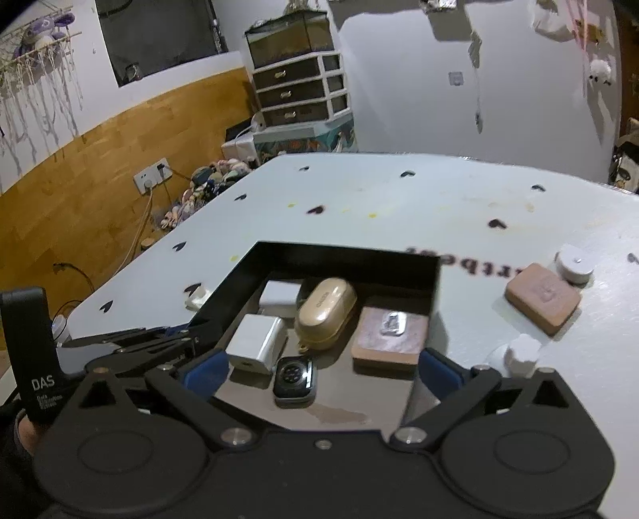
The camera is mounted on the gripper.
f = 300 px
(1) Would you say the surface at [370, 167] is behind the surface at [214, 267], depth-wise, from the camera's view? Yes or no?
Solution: Yes.
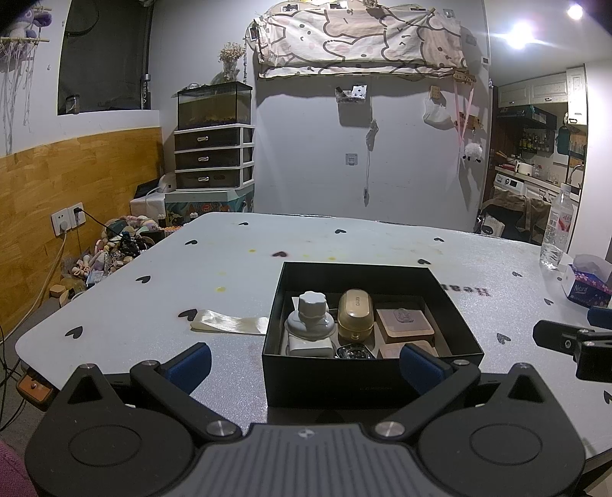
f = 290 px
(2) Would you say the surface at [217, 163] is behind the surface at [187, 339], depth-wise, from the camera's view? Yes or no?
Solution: Yes.
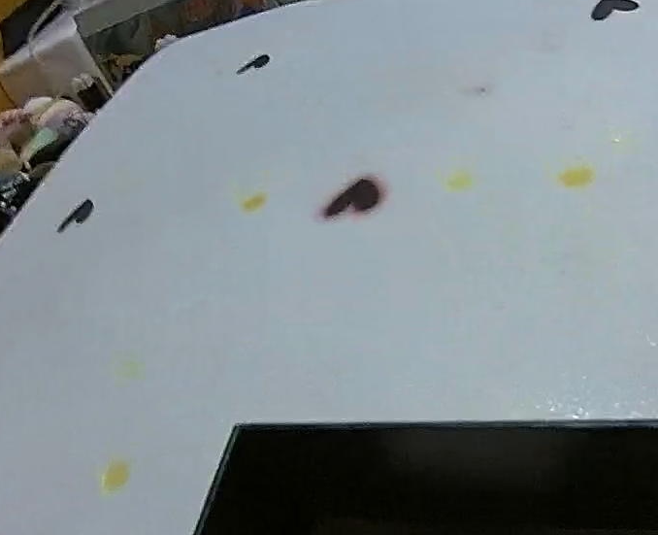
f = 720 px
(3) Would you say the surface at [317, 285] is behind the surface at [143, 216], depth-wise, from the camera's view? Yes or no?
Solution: No.
